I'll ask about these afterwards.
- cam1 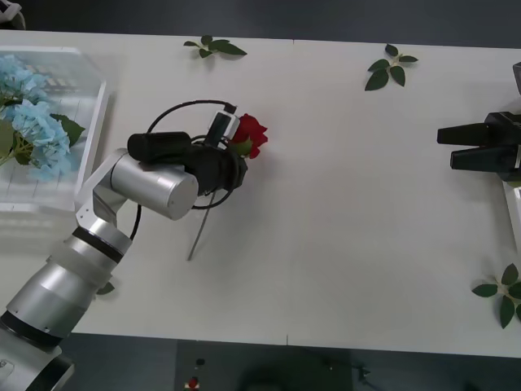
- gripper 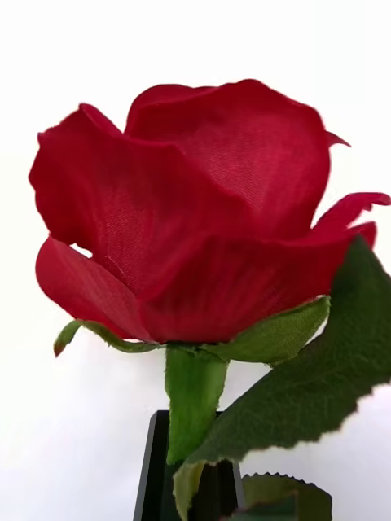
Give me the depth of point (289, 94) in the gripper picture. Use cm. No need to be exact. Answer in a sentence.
It's about 22 centimeters away.
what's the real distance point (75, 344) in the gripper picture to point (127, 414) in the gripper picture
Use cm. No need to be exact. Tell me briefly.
About 4 centimeters, straight-line.
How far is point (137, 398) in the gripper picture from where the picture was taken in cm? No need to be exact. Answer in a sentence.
That's 15 centimeters.
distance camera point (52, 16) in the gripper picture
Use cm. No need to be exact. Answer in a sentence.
I'd say 21 centimeters.
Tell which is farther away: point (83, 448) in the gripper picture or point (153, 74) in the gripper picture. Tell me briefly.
Farther: point (153, 74) in the gripper picture
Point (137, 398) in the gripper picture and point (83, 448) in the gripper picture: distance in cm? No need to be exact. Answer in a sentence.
The distance is about 3 centimeters.
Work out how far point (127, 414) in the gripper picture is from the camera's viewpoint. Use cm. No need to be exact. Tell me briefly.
15 centimeters, roughly.
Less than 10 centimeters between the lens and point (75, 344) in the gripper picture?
no
